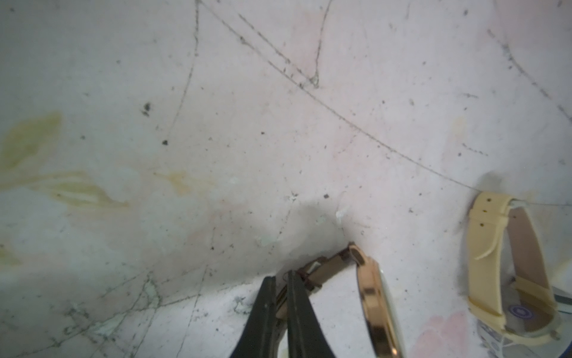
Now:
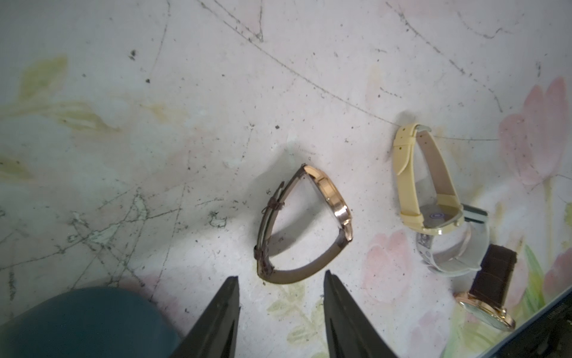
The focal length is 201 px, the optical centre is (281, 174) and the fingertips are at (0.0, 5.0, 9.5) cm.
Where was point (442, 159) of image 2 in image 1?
[537, 242]
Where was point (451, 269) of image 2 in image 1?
out of view
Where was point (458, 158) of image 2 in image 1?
[546, 227]
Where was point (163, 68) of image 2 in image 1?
[185, 126]
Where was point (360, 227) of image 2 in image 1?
[414, 309]
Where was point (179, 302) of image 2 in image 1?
out of view
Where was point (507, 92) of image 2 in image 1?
out of view
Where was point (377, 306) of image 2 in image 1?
out of view
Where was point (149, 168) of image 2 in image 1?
[163, 248]
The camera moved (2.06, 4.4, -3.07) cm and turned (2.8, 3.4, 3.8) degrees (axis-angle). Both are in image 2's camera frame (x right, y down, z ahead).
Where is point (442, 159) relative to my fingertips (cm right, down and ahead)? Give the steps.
In image 1: (537, 242)
Lens distortion: small
Without the rotation = (537, 242) rotated by (-2.8, -3.4, -3.8) degrees = (515, 232)
Parallax in x = 515 − 442 = 73 px
Pixels from centre = 515 − 281 = 234 px
Depth = (focal length × move right − pixels from centre × move ahead) ÷ parallax = (201 × 2.06 − 234 × (-3.07)) ÷ 73 = (414.06 − (-718.38)) ÷ 73 = 1132.44 ÷ 73 = 15.5 cm
Right of the camera = (x − centre x) × depth ÷ focal length = (442 − 281) × 15.5 ÷ 201 = 12.4 cm
Down from the camera = (y − centre y) × depth ÷ focal length = (159 − 174) × 15.5 ÷ 201 = -1.2 cm
Offset = (right, down, depth) − fingertips = (12.4, -1.2, 15.5) − (0.0, 5.0, 9.5) = (12.4, -6.2, 6.0) cm
Would the fingertips close on that exact spot? no
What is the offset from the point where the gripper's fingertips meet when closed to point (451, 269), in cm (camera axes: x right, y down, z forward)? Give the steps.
In image 1: out of view, so can't triangulate
Depth ≈ 18.0 cm
Right of the camera ≈ 15.3 cm
Down from the camera ≈ 8.0 cm
Offset = (right, down, depth) − fingertips = (15.3, 8.0, 18.0) − (0.0, 5.0, 9.5) = (15.3, 3.0, 8.5) cm
Would the fingertips close on that exact spot? no
